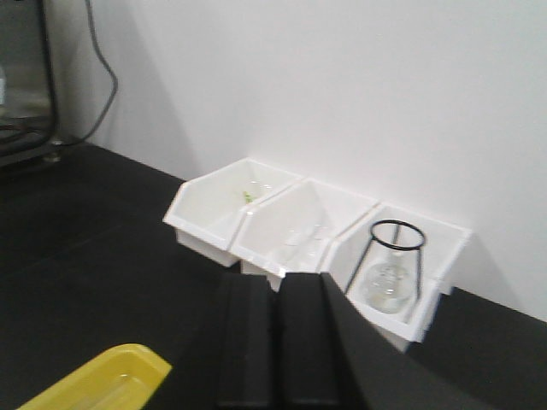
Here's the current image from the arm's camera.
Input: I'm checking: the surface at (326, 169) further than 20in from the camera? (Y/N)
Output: Y.
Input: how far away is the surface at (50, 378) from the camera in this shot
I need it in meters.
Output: About 0.521m.
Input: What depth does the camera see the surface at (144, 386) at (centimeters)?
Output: About 51.4cm.
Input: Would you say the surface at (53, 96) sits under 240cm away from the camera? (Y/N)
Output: Y.
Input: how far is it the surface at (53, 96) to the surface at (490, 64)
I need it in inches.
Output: About 37.7in.
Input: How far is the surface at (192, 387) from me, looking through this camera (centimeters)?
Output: About 7.1cm.
